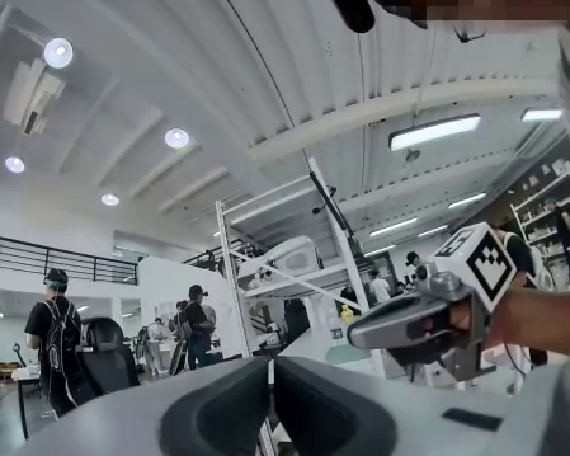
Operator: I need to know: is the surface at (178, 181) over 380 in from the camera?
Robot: No.
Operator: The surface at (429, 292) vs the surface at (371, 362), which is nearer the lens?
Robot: Comparing the surface at (429, 292) with the surface at (371, 362), the nearer to the camera is the surface at (429, 292).
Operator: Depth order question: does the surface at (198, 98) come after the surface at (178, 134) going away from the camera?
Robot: No.
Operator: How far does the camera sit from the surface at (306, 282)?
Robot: Judging by eye, the surface at (306, 282) is 32.5 in from the camera.
